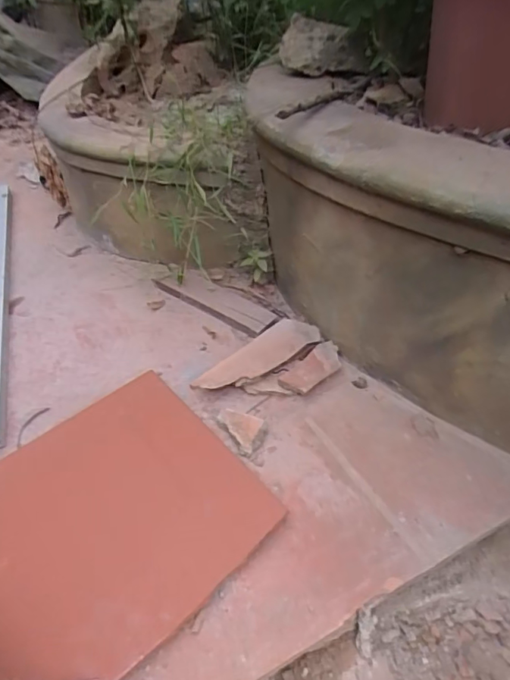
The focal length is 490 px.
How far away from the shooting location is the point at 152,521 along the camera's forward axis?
575mm

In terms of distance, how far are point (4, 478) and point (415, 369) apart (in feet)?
1.838

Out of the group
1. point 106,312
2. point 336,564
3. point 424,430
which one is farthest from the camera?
point 106,312

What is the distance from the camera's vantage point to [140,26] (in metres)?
1.251

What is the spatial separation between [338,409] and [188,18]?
100.8cm

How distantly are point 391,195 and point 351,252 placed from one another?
0.410 ft

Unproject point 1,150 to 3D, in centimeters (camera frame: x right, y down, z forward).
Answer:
(-84.1, -62.8, 163.7)

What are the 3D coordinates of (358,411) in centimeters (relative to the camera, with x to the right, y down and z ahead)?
(14.9, 10.2, 69.1)

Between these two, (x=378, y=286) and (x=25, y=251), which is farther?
(x=25, y=251)

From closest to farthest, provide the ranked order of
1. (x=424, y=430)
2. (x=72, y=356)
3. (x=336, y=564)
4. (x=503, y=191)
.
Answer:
(x=503, y=191) → (x=336, y=564) → (x=424, y=430) → (x=72, y=356)

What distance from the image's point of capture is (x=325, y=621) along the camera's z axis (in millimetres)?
488

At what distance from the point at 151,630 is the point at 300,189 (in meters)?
0.543

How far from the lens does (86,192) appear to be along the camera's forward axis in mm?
954

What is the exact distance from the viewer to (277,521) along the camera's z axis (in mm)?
547

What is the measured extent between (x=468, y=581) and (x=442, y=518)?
7.2 cm

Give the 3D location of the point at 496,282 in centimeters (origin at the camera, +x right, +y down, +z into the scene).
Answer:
(24.9, -5.9, 50.1)

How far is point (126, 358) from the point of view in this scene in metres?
0.782

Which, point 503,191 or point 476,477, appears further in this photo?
point 476,477

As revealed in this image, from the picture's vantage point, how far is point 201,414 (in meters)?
0.698

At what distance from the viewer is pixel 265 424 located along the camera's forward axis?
0.661 m

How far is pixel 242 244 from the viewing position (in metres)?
0.879

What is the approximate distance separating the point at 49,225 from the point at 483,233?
3.244 feet

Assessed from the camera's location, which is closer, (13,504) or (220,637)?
(220,637)
